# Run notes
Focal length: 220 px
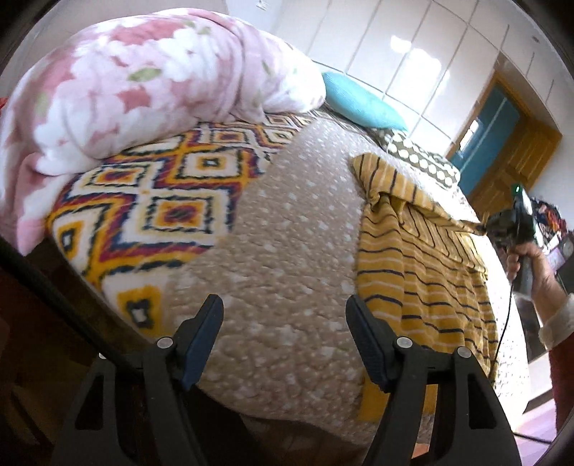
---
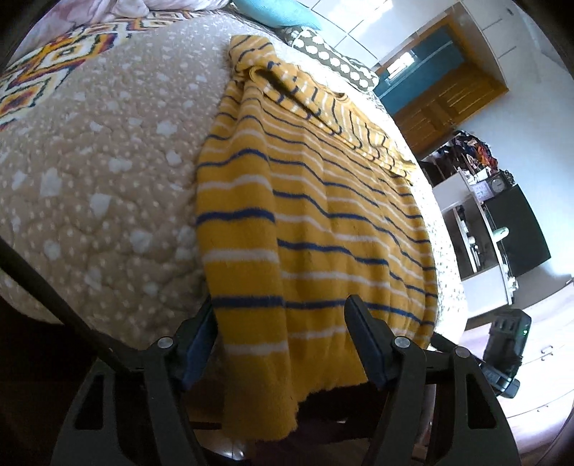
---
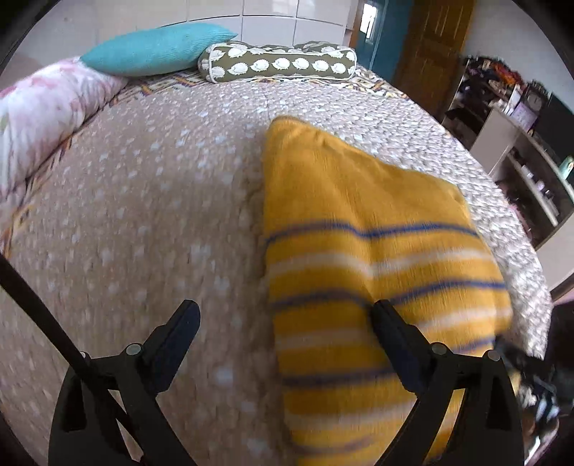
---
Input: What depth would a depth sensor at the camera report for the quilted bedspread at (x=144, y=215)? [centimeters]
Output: approx. 17.5 centimetres
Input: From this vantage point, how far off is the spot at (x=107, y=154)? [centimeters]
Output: approx. 22.8 centimetres
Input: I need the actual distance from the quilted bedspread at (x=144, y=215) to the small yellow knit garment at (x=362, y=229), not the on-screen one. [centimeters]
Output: approx. 18.6 centimetres
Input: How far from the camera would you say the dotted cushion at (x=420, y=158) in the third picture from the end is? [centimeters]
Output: approx. 72.2 centimetres
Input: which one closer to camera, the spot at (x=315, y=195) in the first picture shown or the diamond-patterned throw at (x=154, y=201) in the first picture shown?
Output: the diamond-patterned throw at (x=154, y=201) in the first picture shown
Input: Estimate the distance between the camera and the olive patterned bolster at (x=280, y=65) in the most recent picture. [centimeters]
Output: approx. 40.2 centimetres
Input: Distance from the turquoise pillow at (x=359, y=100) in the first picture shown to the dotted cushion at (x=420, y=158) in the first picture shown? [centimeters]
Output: approx. 33.2 centimetres
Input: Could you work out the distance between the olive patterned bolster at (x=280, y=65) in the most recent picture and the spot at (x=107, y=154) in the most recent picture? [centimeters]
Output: approx. 42.1 centimetres
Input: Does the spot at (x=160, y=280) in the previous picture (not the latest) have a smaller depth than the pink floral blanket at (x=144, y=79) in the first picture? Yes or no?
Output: yes
